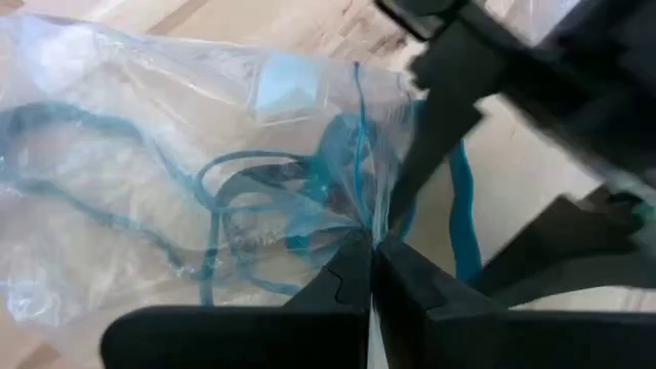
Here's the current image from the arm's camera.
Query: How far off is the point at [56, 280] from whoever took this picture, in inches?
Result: That's 6 inches.
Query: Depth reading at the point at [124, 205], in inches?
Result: I'd say 7 inches.
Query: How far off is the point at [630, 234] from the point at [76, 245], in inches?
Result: I'd say 9 inches.
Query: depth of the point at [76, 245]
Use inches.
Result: Its depth is about 6 inches.
